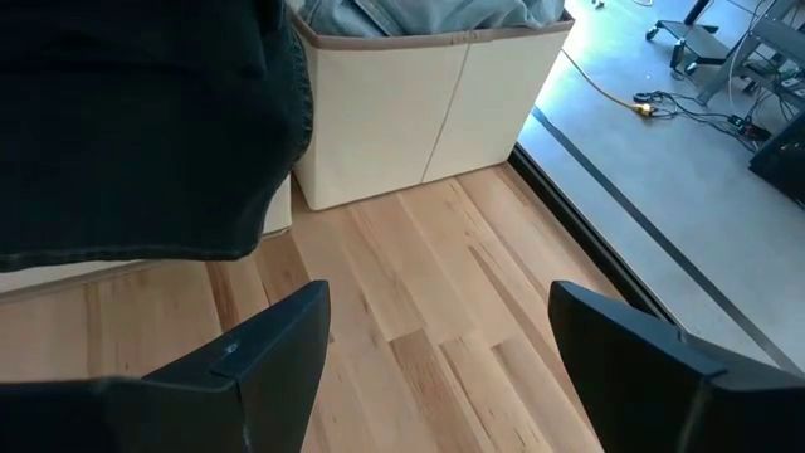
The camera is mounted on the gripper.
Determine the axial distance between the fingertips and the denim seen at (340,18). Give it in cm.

25.8

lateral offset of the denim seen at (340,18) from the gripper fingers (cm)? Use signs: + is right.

-6.6

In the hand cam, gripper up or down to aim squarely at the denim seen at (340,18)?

up

